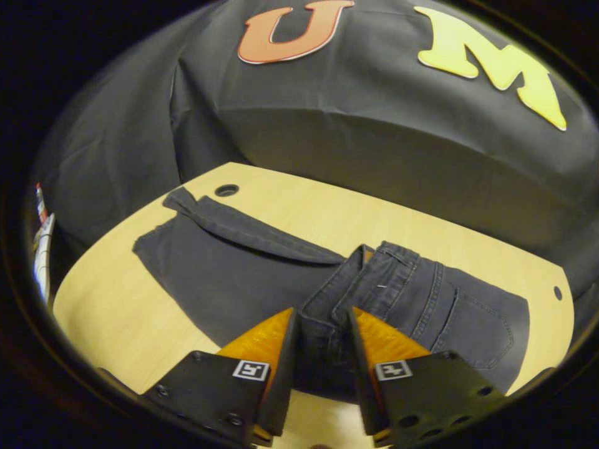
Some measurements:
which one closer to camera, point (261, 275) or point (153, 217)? The nearer one is point (261, 275).
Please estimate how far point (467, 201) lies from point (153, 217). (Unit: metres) Approximately 0.633 m.
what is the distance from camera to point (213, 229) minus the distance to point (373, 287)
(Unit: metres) The gap is 0.085 m.
